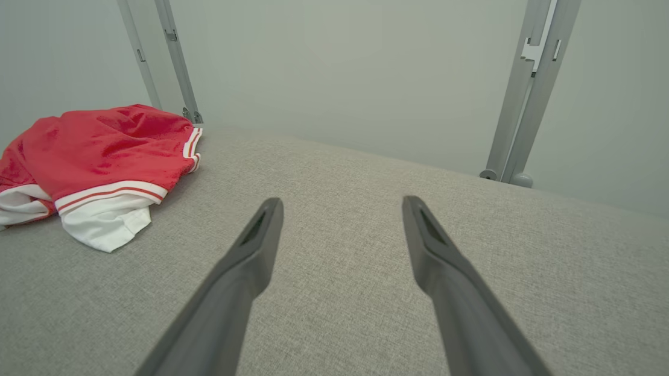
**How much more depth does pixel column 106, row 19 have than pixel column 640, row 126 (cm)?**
Roughly 29.9 cm

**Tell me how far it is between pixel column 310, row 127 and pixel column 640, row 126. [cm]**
Roughly 70.0 cm

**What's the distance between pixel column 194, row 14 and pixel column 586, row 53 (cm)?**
Roughly 96.3 cm

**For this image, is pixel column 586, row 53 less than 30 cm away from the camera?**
Nope

